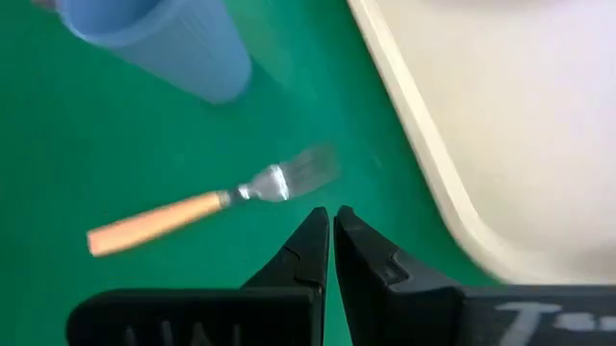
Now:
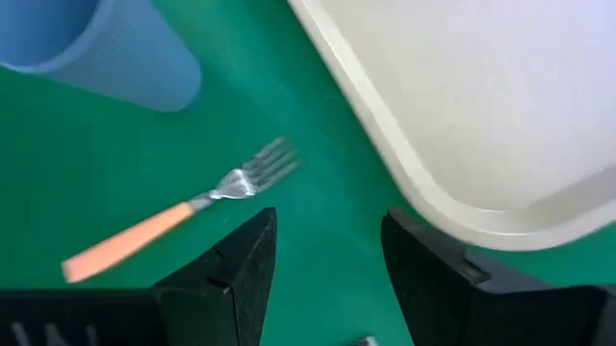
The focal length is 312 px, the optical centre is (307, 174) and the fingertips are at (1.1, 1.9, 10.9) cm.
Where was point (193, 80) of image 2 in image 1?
[243, 76]
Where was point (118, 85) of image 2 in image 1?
[174, 69]
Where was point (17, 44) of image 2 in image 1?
[88, 16]
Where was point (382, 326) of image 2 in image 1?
out of view
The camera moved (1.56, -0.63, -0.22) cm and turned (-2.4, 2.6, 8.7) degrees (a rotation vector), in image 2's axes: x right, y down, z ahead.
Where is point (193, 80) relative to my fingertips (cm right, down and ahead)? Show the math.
Match in image 1: (243, 76)
Lens distortion: small
Corrected for the turn = (243, 76) rotated by (2.4, -2.6, -8.7) degrees = (212, 73)
Disparity in x = 212 - 193 = 19 px
Pixels from centre = 212 - 307 = -95 px
Depth = (focal length · move right - pixels from centre · move ahead) / disparity = (312 · 1.56 - (-95) · (-0.22)) / 19 = (486.72 - 20.9) / 19 = 465.82 / 19 = 24.5 cm
Right of the camera = (x - centre x) · depth / focal length = (193 - 307) · 24.5 / 312 = -9.0 cm
Down from the camera = (y - centre y) · depth / focal length = (80 - 174) · 24.5 / 312 = -7.4 cm
Offset = (right, down, depth) - fingertips = (-9.0, -7.4, 24.5) - (1.1, 1.9, 10.9) = (-10.1, -9.3, 13.6) cm
Between the fingers? no
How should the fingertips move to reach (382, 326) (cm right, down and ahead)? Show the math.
Match in image 1: out of view, so can't triangulate
Estimated depth ≈ 19.9 cm
Right of the camera = (x - centre x) · depth / focal length = (382 - 307) · 19.9 / 312 = 4.8 cm
Down from the camera = (y - centre y) · depth / focal length = (326 - 174) · 19.9 / 312 = 9.7 cm
Offset = (right, down, depth) - fingertips = (4.8, 9.7, 19.9) - (1.1, 1.9, 10.9) = (3.7, 7.8, 9.0) cm
Between the fingers? no
